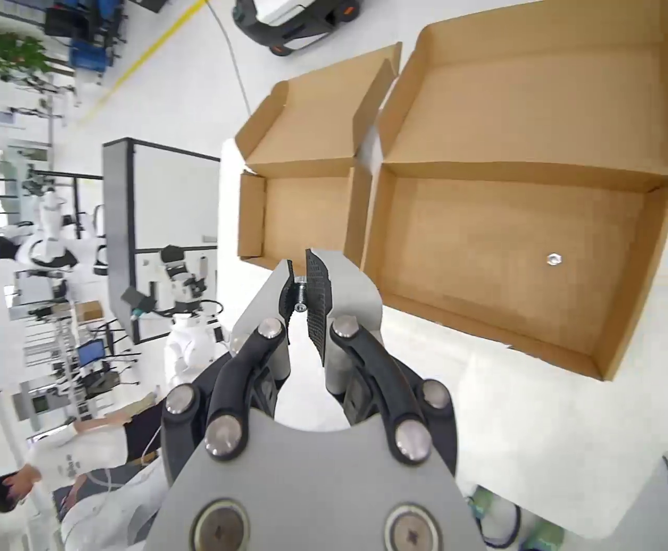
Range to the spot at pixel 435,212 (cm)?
39
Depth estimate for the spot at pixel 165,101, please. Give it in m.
2.28
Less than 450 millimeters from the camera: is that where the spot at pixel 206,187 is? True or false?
false
